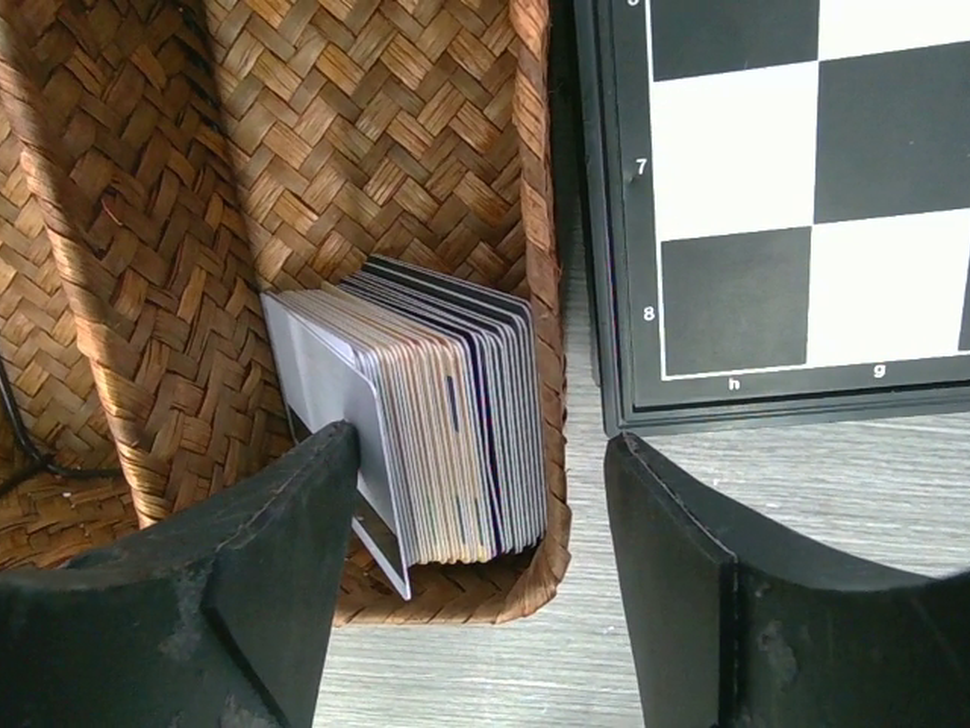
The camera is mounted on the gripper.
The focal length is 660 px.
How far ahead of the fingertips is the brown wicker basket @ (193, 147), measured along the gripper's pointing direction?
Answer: Approx. 7.2 centimetres
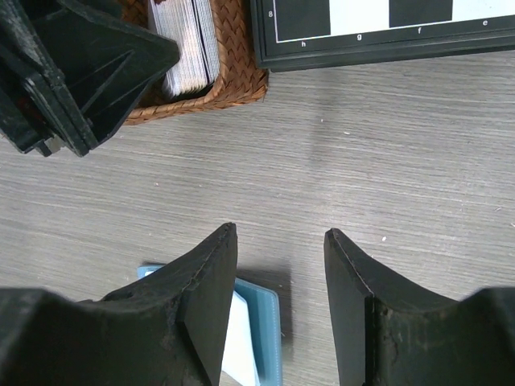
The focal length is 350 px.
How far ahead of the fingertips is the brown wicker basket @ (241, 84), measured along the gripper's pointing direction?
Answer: Approx. 11.3 centimetres
